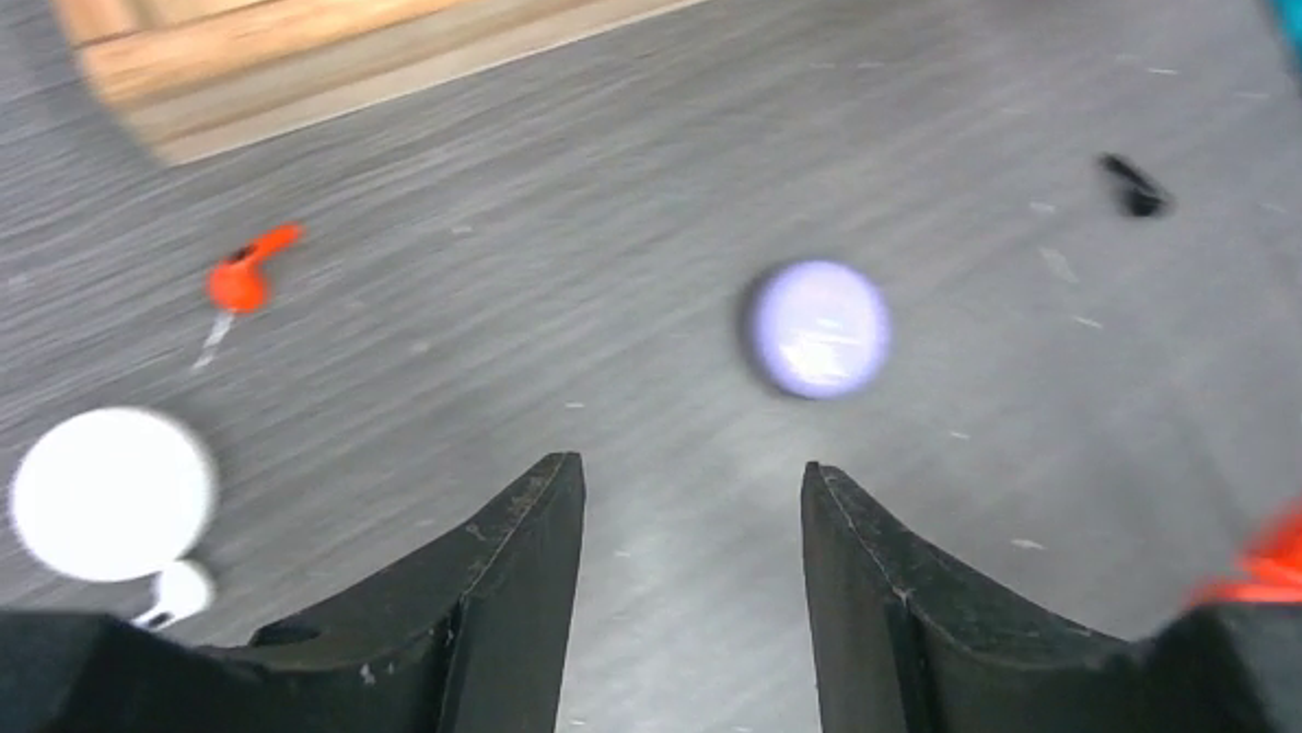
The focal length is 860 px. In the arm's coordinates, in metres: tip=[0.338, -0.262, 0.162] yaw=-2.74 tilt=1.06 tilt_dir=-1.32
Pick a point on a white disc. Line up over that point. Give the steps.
White disc: pixel (114, 493)
Where the gripper would land: (580, 494)
Gap right in the image: about -0.133 m
Gap up in the image: about -0.002 m
Image right, in the arm's axes = (cos(yaw), sin(yaw)) = (cos(-2.74), sin(-2.74)) = (-0.920, -0.391)
Image up, in the arm's axes = (-sin(yaw), cos(yaw)) = (0.391, -0.920)
Move = gap right * image right + gap up * image up = -0.133 * (-0.920, -0.391) + (-0.002) * (0.391, -0.920) = (0.122, 0.054) m
Target = tip + move = (0.338, -0.262) + (0.122, 0.054) = (0.460, -0.208) m
Distance to move = sqrt(0.122^2 + 0.054^2) = 0.133 m
Lined up before the move (within 0.02 m)? 0.133 >= 0.02, so no
